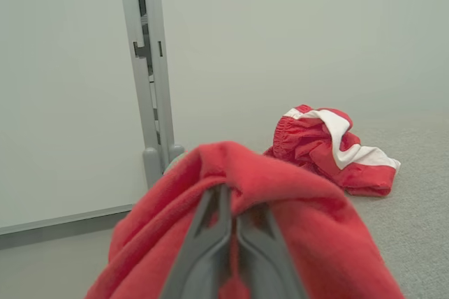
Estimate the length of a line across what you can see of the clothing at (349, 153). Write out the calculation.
Actual size ≈ 15.3 cm
Opposite edges: (278, 121), (394, 174)
Size in pixels = sqrt((394 - 278)^2 + (174 - 121)^2) = 128 px
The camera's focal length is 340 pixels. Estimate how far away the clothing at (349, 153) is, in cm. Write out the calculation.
Distance from the camera = focal length * actual size / size in pixels = 340 * 15.3 / 128 = 40.6 cm
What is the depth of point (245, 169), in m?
0.099
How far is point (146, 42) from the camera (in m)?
0.790
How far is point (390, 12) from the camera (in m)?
0.916
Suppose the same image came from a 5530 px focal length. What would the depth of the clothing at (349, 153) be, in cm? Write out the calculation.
Distance from the camera = focal length * actual size / size in pixels = 5530 * 15.3 / 128 = 661.0 cm
